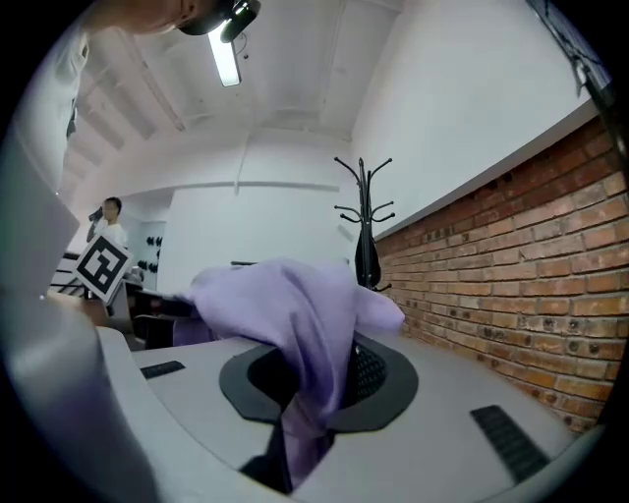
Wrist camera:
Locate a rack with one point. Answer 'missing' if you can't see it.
(365, 222)
